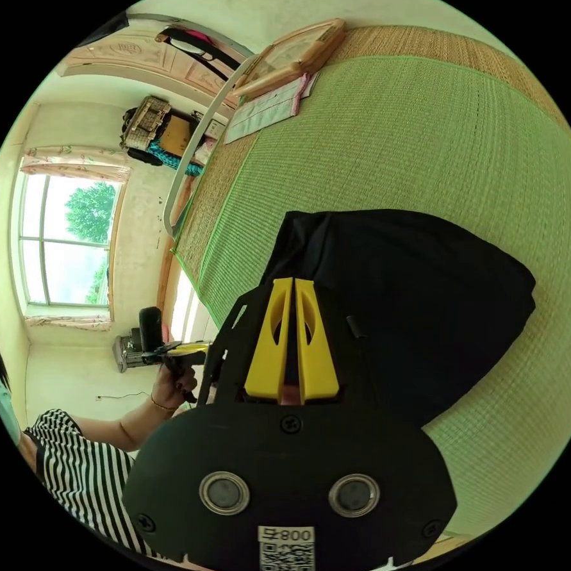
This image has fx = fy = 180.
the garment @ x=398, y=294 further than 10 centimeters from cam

yep

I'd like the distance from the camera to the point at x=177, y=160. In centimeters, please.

It's 184 centimeters away.

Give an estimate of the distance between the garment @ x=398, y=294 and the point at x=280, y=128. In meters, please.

Best guess: 0.53 meters.

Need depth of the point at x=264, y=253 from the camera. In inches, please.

It's 16 inches away.

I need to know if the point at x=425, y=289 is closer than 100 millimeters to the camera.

nope

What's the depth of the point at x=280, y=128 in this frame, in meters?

The camera is 0.41 meters from the point at x=280, y=128.

